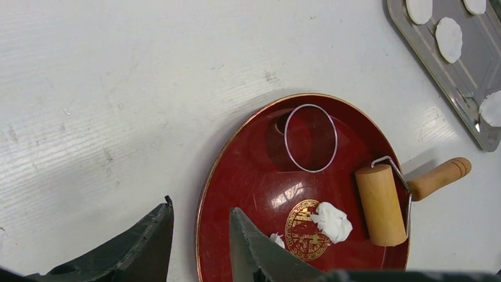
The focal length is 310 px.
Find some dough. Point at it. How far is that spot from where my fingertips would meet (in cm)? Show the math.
Where the fingertips would meet: at (199, 212), depth ≈ 14.9 cm
Dough: at (499, 104), depth ≈ 53.8 cm
Ahead = object depth - fingertip depth = 53.8 - 14.9 = 38.9 cm
Right of the fingertips ≈ 51.0 cm
Down from the fingertips ≈ -14.3 cm
Distance = √(ahead² + right² + down²) = √(38.9² + 51.0² + (-14.3)²) = 65.7 cm
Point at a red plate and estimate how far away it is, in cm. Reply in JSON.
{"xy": [257, 182], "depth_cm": 32.8}
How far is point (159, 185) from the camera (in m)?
0.29
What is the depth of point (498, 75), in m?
0.56
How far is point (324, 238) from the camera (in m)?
0.37
